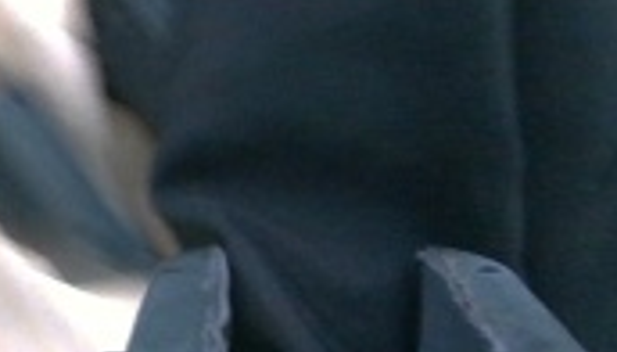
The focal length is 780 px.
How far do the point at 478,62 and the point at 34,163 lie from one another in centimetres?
6.3

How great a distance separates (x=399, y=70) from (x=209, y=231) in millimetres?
35

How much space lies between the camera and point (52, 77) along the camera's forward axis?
0.208m

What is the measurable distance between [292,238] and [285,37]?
30 millimetres

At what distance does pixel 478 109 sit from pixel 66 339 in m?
0.099

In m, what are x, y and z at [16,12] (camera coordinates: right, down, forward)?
(-0.083, -0.046, 0.222)

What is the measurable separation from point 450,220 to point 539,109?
51 mm

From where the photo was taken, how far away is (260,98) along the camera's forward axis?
0.379ft

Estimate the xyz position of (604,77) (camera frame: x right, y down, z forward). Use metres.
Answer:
(0.056, -0.018, 0.155)

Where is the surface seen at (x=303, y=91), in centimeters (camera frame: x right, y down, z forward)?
(-0.1, -1.2, 11.5)

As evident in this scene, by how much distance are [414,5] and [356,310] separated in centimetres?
4.4

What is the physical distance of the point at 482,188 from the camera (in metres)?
0.115

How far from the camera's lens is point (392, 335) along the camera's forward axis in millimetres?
104

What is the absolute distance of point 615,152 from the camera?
14.1 centimetres

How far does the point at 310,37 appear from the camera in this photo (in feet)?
0.382

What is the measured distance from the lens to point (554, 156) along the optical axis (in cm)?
14.7

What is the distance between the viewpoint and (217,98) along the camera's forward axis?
118mm

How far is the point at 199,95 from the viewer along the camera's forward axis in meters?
0.120
